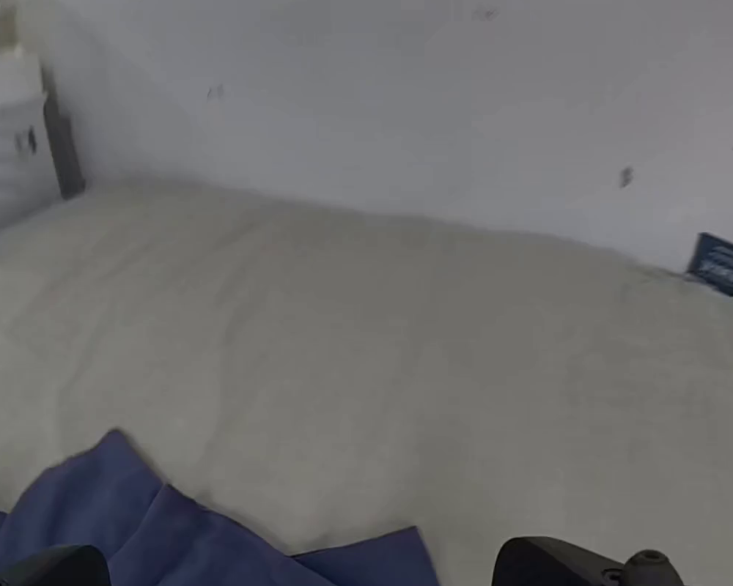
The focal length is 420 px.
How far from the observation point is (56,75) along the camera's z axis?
3.377 feet

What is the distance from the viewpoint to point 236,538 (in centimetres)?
27.2

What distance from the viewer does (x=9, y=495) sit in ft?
0.85

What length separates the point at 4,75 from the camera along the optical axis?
2.698 ft

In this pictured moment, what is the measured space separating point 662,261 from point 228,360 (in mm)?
944

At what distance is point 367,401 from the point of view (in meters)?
0.42

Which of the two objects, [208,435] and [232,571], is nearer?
[232,571]

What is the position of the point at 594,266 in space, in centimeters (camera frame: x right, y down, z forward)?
(44.8, -6.2, 75.1)

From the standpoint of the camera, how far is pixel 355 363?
0.47 metres

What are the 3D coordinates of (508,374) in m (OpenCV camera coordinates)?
(0.168, 0.091, 0.468)

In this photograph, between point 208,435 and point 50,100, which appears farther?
point 50,100

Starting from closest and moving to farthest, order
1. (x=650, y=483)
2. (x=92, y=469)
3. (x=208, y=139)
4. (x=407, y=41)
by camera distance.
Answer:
(x=92, y=469), (x=650, y=483), (x=407, y=41), (x=208, y=139)

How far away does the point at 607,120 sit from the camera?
2.448ft

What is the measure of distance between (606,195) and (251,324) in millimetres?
782

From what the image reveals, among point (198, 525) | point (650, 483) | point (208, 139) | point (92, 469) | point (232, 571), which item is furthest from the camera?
point (208, 139)

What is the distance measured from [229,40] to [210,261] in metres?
0.61

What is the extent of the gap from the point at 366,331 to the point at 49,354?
41.8 cm

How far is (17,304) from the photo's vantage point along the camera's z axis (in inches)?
20.42

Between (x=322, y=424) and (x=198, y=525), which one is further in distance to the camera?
(x=322, y=424)

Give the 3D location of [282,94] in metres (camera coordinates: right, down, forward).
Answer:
(-0.185, -0.481, 0.921)

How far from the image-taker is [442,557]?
278 millimetres

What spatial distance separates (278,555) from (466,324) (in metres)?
0.38

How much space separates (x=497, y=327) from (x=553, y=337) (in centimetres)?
8.1
